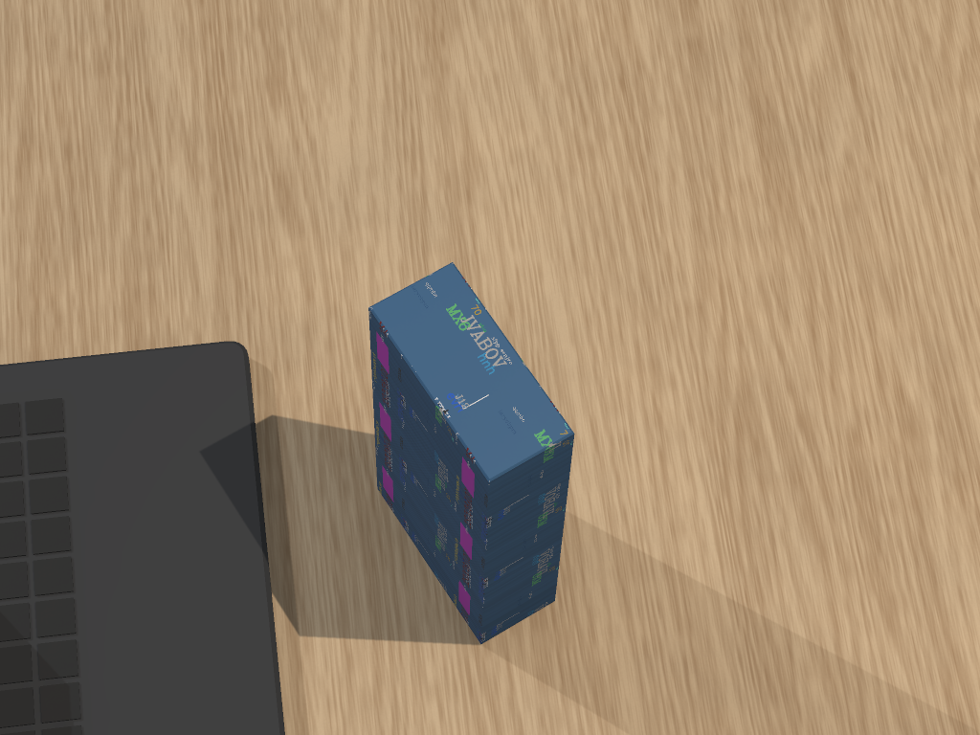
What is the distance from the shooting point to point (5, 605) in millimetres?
1070

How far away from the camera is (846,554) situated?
3.615 ft

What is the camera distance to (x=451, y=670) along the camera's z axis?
1.07 metres

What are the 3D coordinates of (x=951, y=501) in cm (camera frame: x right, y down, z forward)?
(20.4, 5.9, 111.4)

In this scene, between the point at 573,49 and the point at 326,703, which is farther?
the point at 573,49

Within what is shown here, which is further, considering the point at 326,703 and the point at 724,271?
the point at 724,271

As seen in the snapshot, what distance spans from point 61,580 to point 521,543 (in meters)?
0.21

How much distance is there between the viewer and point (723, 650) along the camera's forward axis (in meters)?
1.08

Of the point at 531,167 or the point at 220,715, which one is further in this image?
the point at 531,167

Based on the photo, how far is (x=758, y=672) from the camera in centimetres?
107.7

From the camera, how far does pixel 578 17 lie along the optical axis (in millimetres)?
1226

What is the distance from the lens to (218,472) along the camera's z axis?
1.10 meters

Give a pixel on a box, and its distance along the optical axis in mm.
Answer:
[468, 451], 932 mm

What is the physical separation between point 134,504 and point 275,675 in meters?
0.10

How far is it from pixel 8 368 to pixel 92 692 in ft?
0.52

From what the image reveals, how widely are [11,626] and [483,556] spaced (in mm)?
215

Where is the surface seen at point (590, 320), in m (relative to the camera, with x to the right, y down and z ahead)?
(0.046, -0.022, 1.151)

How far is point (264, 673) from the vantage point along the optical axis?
1.06 meters
